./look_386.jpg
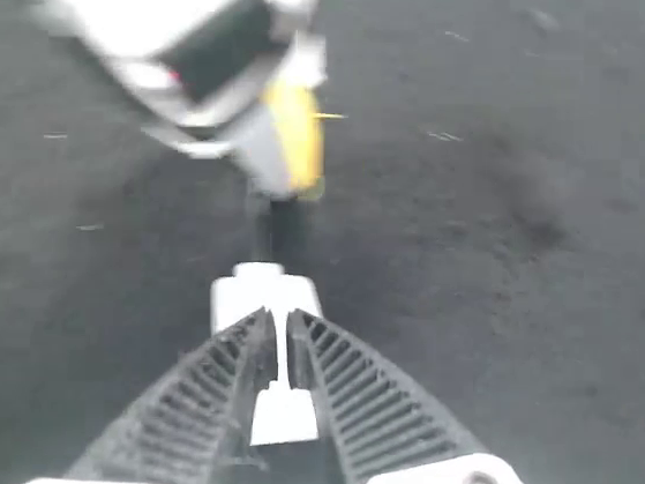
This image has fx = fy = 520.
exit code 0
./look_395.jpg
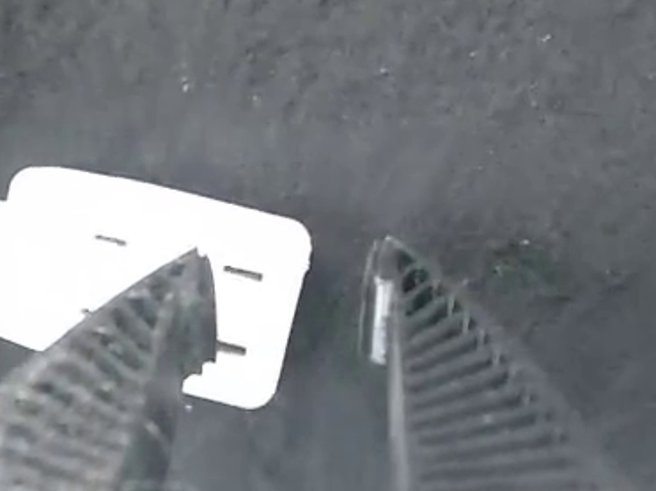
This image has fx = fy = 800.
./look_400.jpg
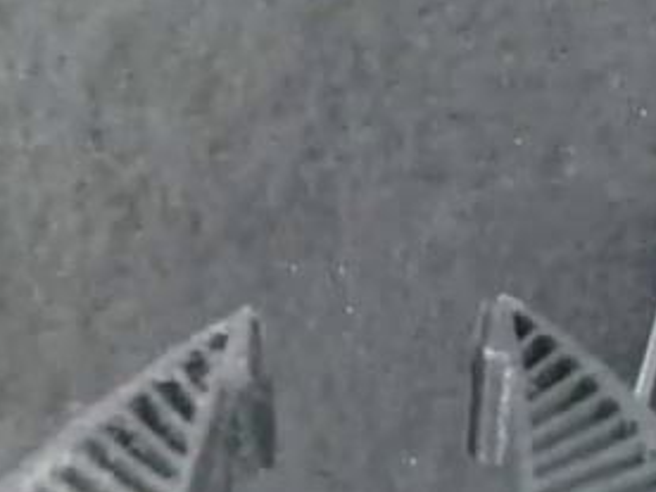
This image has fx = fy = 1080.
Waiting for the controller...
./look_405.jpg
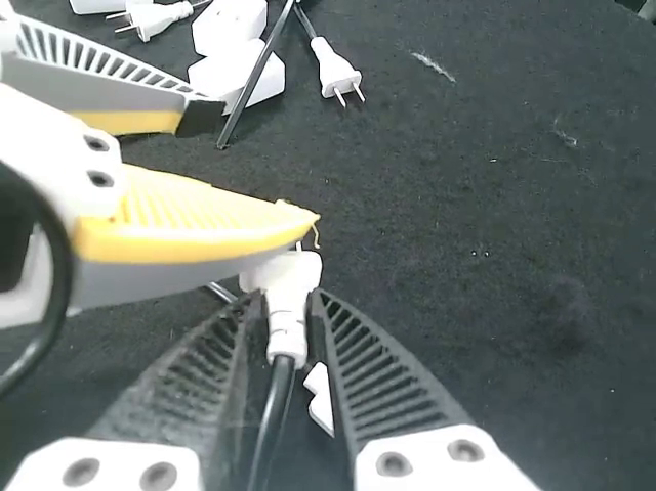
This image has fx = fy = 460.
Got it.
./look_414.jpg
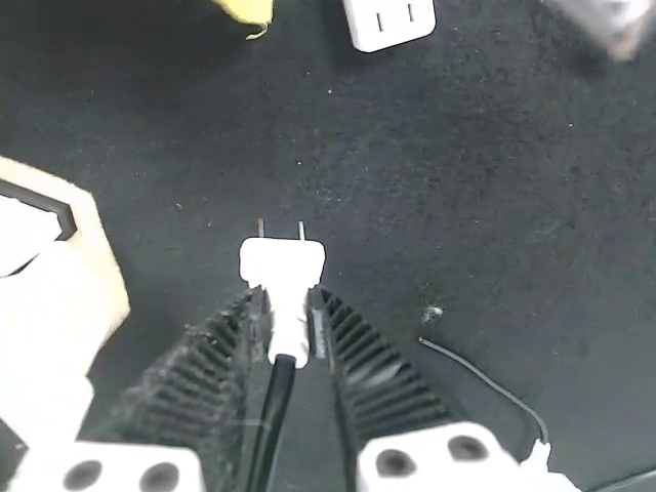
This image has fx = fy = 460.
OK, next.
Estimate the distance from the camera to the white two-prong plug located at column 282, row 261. Approximately 131 millimeters.
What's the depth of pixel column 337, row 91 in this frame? Approximately 200 millimeters.
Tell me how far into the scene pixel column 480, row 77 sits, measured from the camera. Approximately 206 millimeters.
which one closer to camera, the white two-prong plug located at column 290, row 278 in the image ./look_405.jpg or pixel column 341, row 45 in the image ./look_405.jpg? The white two-prong plug located at column 290, row 278 in the image ./look_405.jpg.
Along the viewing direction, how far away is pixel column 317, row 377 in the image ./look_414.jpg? Approximately 264 millimeters.
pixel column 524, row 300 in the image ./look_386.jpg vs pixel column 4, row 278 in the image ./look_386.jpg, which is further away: Pixel column 524, row 300 in the image ./look_386.jpg.
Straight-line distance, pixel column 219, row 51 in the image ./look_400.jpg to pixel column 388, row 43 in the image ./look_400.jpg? Approximately 28 millimeters.
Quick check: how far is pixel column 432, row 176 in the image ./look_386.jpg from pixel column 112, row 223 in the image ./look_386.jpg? Approximately 123 millimeters.
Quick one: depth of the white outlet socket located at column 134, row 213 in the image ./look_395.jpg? Approximately 133 millimeters.
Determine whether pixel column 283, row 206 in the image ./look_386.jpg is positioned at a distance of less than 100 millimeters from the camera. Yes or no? No.
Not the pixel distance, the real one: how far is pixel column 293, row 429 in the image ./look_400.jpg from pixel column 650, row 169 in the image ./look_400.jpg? Approximately 65 millimeters.
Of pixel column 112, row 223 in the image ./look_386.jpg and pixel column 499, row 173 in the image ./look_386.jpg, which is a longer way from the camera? Pixel column 499, row 173 in the image ./look_386.jpg.
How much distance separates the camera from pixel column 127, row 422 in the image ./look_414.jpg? Approximately 81 millimeters.
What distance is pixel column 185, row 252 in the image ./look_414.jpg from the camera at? Approximately 222 millimeters.
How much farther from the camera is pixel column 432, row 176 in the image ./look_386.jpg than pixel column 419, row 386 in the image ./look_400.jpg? 55 millimeters.
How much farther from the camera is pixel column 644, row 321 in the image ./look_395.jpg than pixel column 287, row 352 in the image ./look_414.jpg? 30 millimeters.
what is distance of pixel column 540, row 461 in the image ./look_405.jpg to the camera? Approximately 196 millimeters.
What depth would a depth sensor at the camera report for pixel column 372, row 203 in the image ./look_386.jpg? Approximately 202 millimeters.
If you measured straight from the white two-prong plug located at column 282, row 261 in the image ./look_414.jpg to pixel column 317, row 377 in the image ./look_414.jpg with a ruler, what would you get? Approximately 151 millimeters.
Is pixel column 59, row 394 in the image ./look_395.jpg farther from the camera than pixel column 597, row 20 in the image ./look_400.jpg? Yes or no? No.
